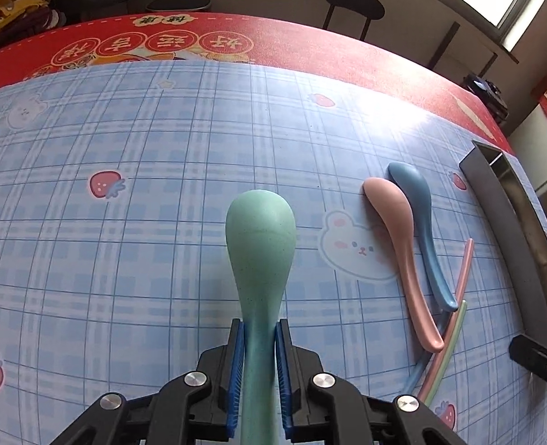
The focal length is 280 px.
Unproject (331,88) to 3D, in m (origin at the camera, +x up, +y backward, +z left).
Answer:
(0.157, -0.292, -0.068)

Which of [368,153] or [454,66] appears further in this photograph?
[454,66]

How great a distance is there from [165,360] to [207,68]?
27.7 cm

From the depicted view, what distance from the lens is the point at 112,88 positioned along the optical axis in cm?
22.3

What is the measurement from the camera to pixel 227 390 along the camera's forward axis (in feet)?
0.214

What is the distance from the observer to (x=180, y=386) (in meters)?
0.063

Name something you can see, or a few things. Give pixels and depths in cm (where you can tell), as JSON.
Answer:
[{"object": "green spoon", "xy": [260, 271], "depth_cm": 11.8}, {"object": "red tablecloth", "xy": [306, 45], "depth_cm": 35.0}, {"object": "steel tray", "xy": [509, 235]}, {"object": "blue plaid mat", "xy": [80, 248], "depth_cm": 14.3}]

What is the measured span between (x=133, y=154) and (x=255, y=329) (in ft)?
0.515

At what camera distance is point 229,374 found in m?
0.072

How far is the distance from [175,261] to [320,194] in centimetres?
11.4

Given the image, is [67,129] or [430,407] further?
[67,129]

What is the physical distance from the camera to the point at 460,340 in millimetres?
171

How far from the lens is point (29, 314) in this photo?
0.113 metres

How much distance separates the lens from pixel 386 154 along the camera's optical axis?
0.252 meters

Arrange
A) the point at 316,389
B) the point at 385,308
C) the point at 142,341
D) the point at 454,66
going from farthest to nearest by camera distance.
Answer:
the point at 454,66, the point at 385,308, the point at 142,341, the point at 316,389

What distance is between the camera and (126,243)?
152mm

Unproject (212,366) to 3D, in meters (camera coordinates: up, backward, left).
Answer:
(-0.045, -0.077, 0.019)

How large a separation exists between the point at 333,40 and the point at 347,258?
0.400 m
